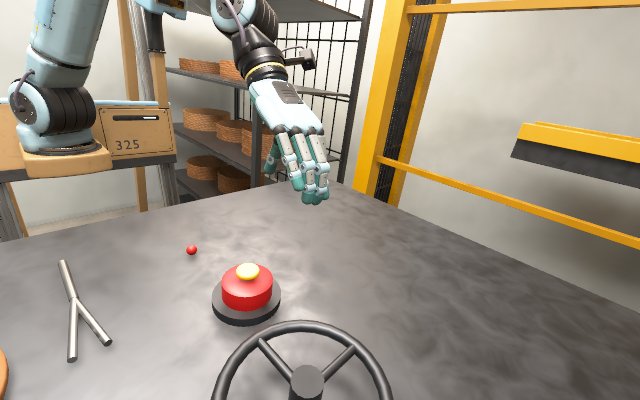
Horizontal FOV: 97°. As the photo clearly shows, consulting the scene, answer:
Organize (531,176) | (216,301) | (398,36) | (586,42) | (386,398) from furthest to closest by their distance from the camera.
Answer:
(531,176)
(586,42)
(398,36)
(216,301)
(386,398)

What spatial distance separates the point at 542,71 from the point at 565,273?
47.62 inches

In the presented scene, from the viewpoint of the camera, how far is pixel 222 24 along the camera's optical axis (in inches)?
14.61

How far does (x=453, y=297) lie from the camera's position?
0.539 metres

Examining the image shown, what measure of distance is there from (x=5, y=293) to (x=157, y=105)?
66.4 cm

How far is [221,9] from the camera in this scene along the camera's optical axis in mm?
366

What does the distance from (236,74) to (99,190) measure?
59.41 inches

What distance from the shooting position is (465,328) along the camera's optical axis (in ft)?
1.546

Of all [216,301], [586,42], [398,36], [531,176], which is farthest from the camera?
[531,176]

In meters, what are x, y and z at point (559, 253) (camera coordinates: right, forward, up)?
(1.465, 1.727, -0.327)

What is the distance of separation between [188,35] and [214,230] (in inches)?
90.48

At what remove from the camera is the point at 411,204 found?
7.694 feet

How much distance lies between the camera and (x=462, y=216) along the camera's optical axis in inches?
81.90

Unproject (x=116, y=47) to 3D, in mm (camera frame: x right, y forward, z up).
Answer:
(-1435, 1991, 1075)

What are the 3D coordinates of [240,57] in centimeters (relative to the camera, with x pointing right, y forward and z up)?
(-10.5, 37.3, 18.8)

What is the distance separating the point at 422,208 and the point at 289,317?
2.040 metres

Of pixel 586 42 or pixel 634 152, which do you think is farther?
pixel 586 42

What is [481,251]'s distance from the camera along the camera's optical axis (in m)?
0.711

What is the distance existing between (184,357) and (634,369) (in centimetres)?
66.9

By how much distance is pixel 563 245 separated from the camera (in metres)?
1.705

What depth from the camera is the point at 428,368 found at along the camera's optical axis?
39.5 centimetres

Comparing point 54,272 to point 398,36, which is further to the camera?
point 398,36

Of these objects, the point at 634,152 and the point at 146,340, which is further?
the point at 634,152
